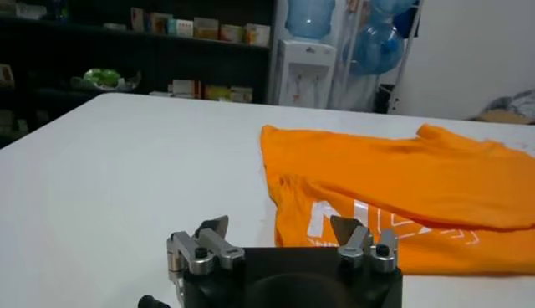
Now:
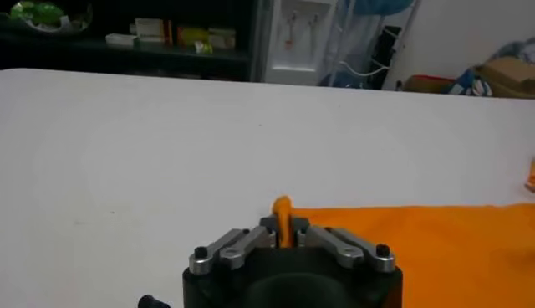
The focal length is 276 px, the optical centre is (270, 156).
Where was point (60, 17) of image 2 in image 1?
[118, 79]
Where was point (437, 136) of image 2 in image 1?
[378, 132]
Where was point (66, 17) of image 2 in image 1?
[122, 79]
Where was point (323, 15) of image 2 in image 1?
[324, 75]
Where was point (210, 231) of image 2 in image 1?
[222, 155]
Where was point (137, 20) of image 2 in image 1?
[174, 81]
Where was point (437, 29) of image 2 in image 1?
[429, 86]
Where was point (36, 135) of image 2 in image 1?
[128, 119]
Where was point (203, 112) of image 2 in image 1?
[222, 115]
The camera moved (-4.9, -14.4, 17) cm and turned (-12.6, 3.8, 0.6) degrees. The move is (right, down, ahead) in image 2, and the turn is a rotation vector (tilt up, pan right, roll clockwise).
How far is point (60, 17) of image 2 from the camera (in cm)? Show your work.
In image 1: (118, 79)
Lens distortion: small
With the camera's turn undone = (118, 79) rotated by (12.6, -3.8, -0.6) degrees = (76, 5)
Disparity in x = 76 - 60 = 16 px
Pixels from centre = 76 - 270 = -194 px
Depth = (focal length · move right - pixels from centre · move ahead) / disparity = (276 · (-4.9) - (-194) · 17) / 16 = (-1352.4 - (-3298)) / 16 = 1945.6 / 16 = 121.6 cm
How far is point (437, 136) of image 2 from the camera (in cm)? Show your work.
In image 1: (378, 132)
Lens distortion: small
With the camera's turn undone = (378, 132) rotated by (12.6, -3.8, -0.6) degrees = (361, 69)
Disparity in x = 361 - 437 = -76 px
Pixels from centre = 361 - 270 = 91 px
Depth = (focal length · move right - pixels from centre · move ahead) / disparity = (276 · (-4.9) - 91 · 17) / (-76) = (-1352.4 - 1547) / (-76) = -2899.4 / (-76) = 38.1 cm
